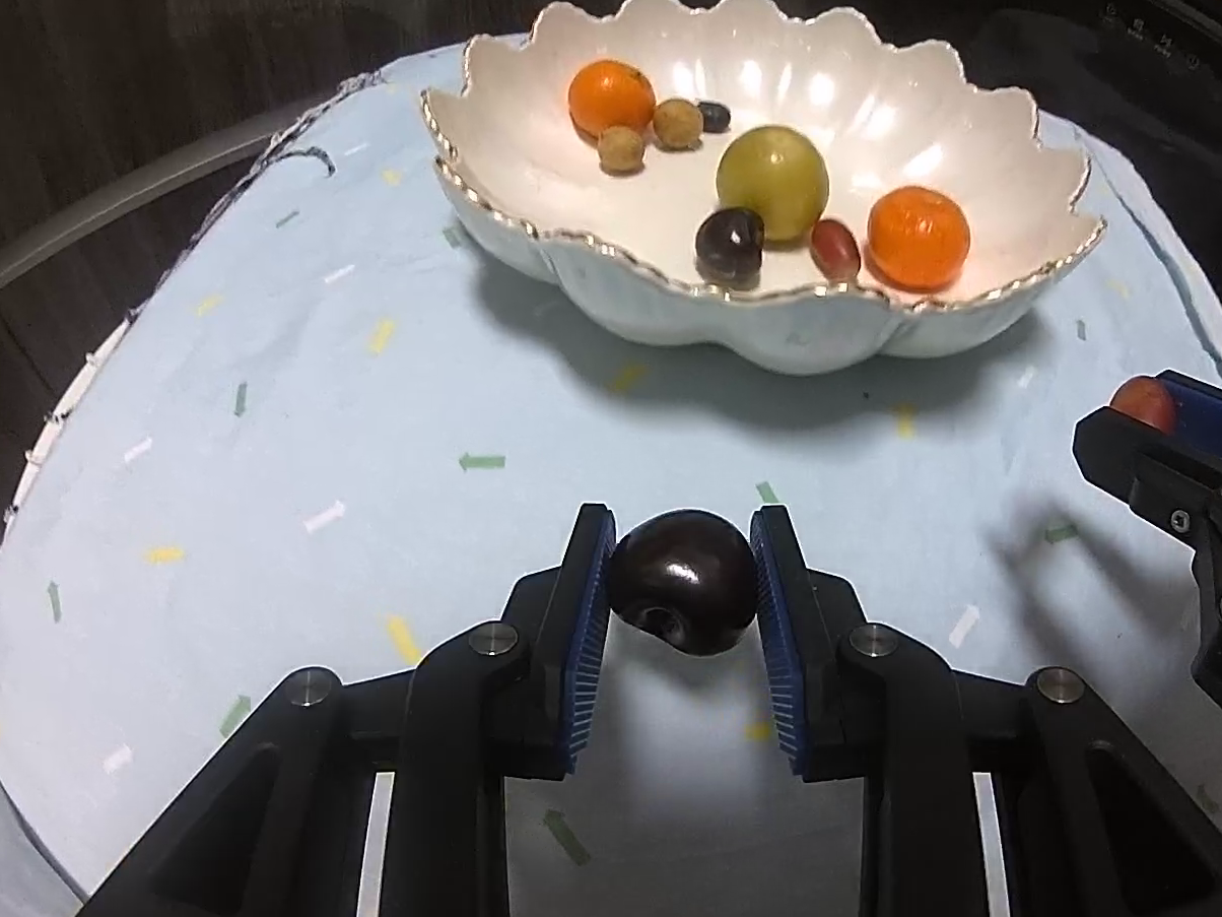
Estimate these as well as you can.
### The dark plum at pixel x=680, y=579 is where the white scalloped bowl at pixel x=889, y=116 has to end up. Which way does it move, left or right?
left

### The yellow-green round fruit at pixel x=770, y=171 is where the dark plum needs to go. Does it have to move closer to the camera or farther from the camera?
farther

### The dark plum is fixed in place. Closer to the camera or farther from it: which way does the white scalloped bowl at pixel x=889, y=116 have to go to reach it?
closer

